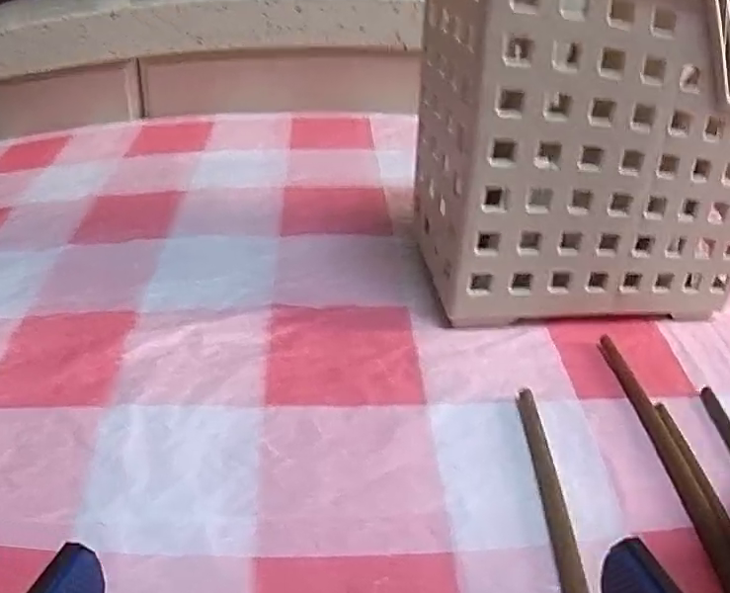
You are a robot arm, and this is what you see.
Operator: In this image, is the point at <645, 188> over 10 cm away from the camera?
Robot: yep
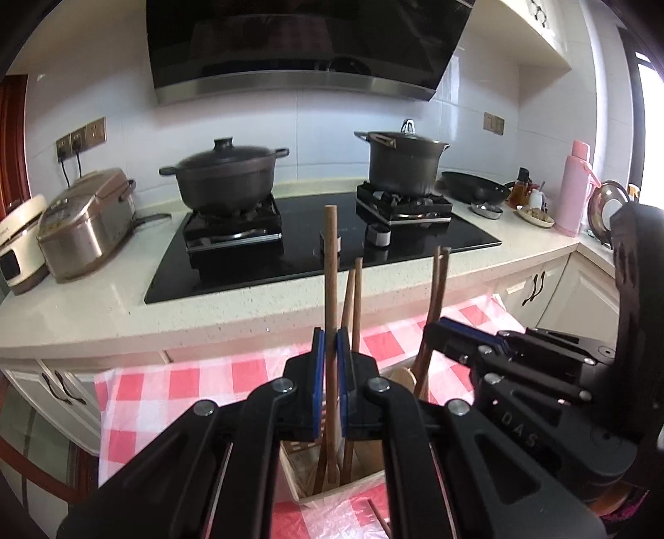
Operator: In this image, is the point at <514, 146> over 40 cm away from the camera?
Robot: yep
